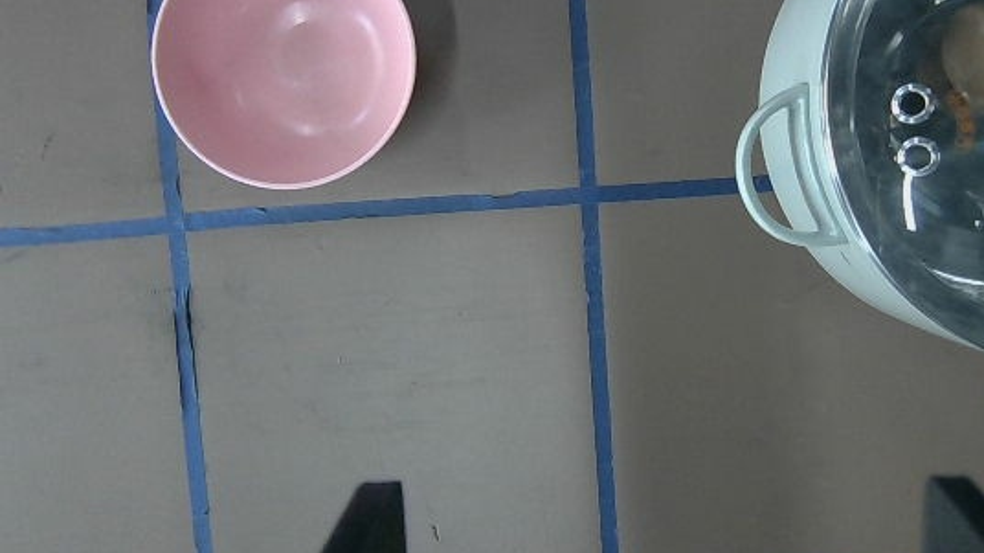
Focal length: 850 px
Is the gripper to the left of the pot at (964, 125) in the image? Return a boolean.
True
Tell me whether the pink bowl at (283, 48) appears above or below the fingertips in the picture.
Above
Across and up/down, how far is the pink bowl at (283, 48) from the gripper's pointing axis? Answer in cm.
18.8 cm left; 10.5 cm up
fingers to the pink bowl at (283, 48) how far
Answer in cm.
39.7 cm
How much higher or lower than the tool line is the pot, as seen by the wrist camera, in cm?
6.3 cm up
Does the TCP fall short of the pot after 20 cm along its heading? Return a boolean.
True
